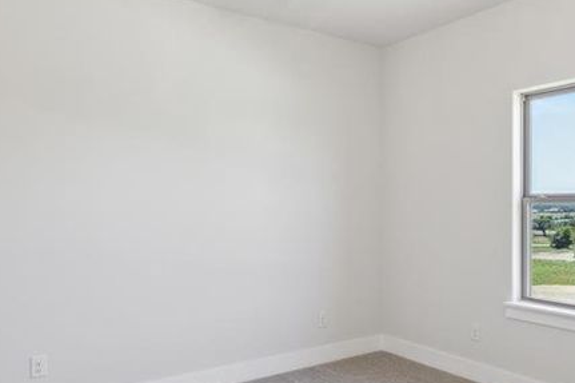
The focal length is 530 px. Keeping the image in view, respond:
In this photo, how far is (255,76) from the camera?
407cm

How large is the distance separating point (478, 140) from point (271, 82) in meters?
1.61

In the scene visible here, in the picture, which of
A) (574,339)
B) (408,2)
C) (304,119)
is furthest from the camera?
(304,119)

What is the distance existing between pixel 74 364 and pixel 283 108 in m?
2.26

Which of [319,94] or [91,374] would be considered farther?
[319,94]

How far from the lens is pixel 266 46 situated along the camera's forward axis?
13.5 ft

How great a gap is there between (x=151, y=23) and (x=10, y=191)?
135 cm

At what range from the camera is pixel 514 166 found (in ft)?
11.5

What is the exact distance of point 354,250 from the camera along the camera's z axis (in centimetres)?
449

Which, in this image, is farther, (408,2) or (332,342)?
(332,342)

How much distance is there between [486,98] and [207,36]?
2.01m

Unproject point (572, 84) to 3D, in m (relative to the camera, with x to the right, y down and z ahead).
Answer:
(1.81, -0.67, 3.19)

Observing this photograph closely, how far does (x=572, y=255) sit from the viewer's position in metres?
3.26

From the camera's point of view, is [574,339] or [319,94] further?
[319,94]

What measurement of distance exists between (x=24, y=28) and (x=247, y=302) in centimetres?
220

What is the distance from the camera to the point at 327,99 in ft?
14.5

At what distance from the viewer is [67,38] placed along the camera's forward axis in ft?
11.2

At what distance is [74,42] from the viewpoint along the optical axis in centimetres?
343

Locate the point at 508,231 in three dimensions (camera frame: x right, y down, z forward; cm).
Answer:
(154, 28, 351)

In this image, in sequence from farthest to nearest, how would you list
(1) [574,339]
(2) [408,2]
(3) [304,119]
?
(3) [304,119], (2) [408,2], (1) [574,339]

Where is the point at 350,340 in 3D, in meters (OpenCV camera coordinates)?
(0.54, 1.27, 4.41)

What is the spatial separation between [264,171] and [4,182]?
5.42 feet

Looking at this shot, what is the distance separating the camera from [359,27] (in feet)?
13.7
